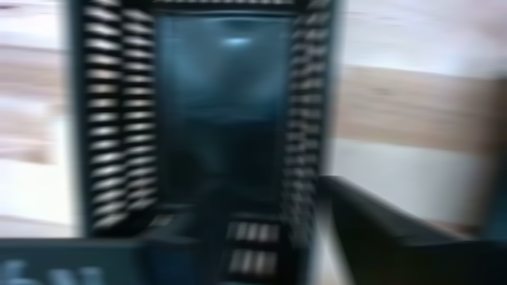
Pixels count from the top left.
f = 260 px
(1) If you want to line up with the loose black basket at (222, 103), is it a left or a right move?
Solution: Left.
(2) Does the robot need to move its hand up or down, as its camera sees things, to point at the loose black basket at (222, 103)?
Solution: Up.
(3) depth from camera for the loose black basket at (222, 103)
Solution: 0.158 metres.
